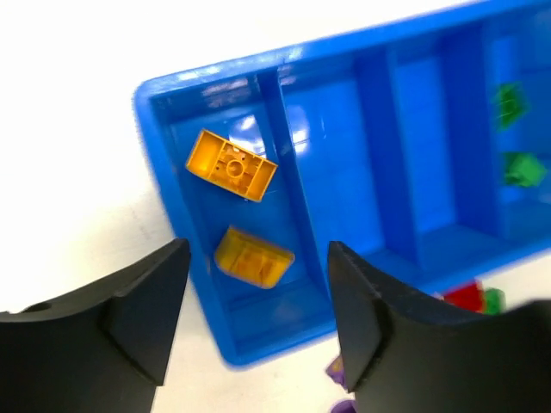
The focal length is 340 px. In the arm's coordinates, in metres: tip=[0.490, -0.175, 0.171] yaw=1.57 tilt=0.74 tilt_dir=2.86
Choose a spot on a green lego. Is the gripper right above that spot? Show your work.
Green lego: pixel (525, 171)
Where the gripper would land: (222, 199)
Offset right in the picture ≈ 0.279 m
Offset up in the picture ≈ 0.023 m
Picture right, in the arm's axes = (cos(yaw), sin(yaw)) = (cos(1.57), sin(1.57)) = (0.001, 1.000)
Picture up, in the arm's axes = (-sin(yaw), cos(yaw)) = (-1.000, 0.001)
Move = offset right × picture right + offset up × picture up = 0.279 × (0.001, 1.000) + 0.023 × (-1.000, 0.001) = (-0.023, 0.279) m
New position = tip + move = (0.490, -0.175) + (-0.023, 0.279) = (0.467, 0.104) m
Distance to move = √((-0.023)² + 0.279²) = 0.280 m
Lined up (within 0.02 m)? 0.280 ≥ 0.02, so no
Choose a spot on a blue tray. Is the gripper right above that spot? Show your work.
Blue tray: pixel (375, 120)
Where the gripper would land: (222, 199)
Offset right in the picture ≈ 0.124 m
Offset up in the picture ≈ 0.067 m
Picture right, in the arm's axes = (cos(yaw), sin(yaw)) = (cos(1.57), sin(1.57)) = (0.001, 1.000)
Picture up, in the arm's axes = (-sin(yaw), cos(yaw)) = (-1.000, 0.001)
Move = offset right × picture right + offset up × picture up = 0.124 × (0.001, 1.000) + 0.067 × (-1.000, 0.001) = (-0.067, 0.124) m
New position = tip + move = (0.490, -0.175) + (-0.067, 0.124) = (0.423, -0.051) m
Distance to move = √((-0.067)² + 0.124²) = 0.141 m
Lined up (within 0.02 m)? 0.141 ≥ 0.02, so no
